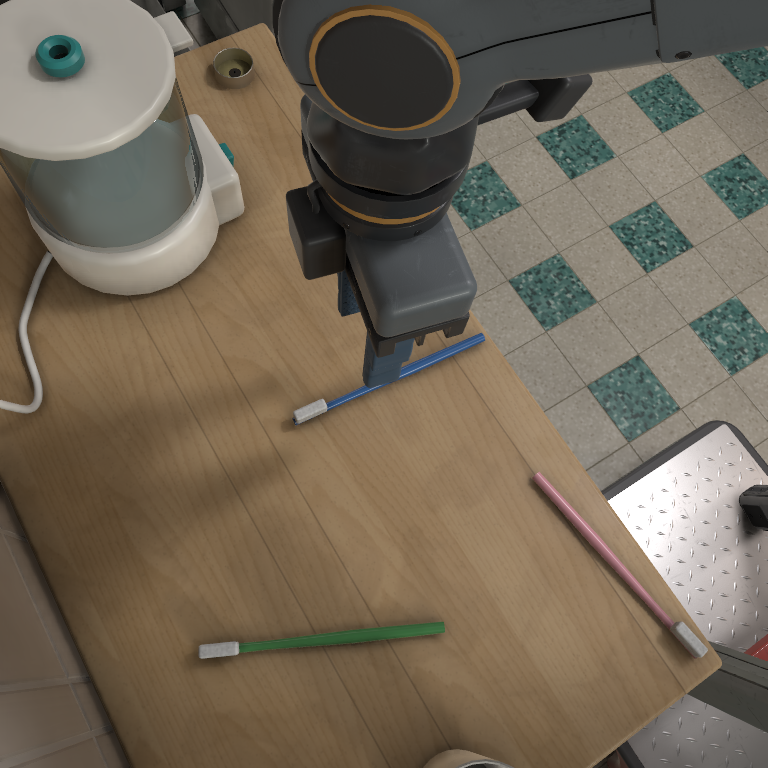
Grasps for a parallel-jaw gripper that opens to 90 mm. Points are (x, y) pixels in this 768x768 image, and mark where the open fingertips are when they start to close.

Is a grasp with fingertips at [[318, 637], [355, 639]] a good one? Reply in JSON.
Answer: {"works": false, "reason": "too_narrow"}

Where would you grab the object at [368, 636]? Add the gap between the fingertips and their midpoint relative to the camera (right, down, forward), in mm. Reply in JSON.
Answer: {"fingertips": [[341, 615], [344, 660]], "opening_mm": 31, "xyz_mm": [-30, 184, 513]}

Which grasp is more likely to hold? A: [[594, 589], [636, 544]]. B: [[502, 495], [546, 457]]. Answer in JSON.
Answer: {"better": "A", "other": "off_balance"}

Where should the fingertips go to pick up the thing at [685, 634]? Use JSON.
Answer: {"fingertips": [[598, 574], [624, 549]]}

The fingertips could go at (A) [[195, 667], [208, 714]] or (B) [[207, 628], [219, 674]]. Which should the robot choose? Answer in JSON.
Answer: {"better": "B", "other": "finger_hits_object"}

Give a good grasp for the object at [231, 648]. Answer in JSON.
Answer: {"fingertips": [[220, 674], [221, 627]]}

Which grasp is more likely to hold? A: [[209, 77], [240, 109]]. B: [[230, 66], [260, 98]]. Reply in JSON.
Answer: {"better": "B", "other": "slips"}

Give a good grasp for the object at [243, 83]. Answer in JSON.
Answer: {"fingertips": [[233, 71], [238, 97]]}

